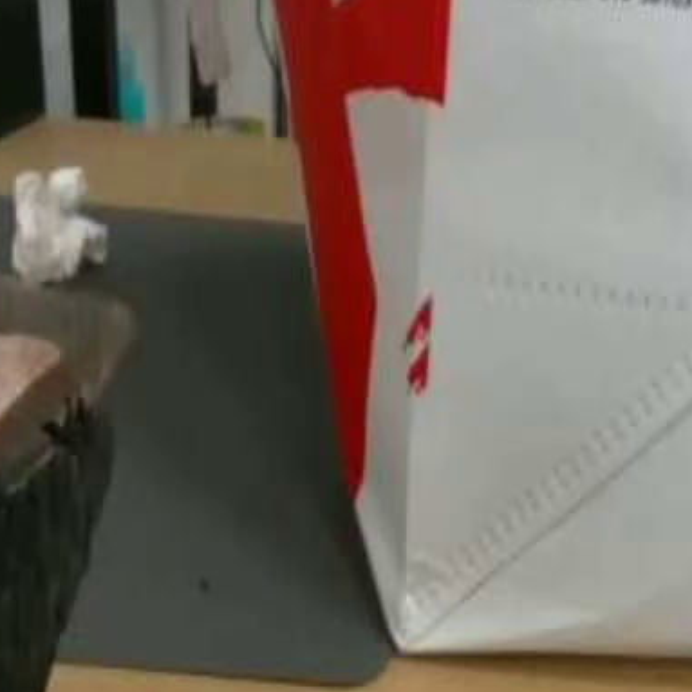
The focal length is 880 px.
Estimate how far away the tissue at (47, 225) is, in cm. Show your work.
Real size ≈ 5.3 cm
Opposite edges: (13, 225), (103, 225)
Size in the image = 103 − 13 = 90 px
Depth = focal length × real size / size in the image = 880 × 5.3 / 90 = 51.8 cm
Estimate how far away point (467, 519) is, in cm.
27.8
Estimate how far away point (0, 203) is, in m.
0.615
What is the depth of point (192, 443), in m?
0.386
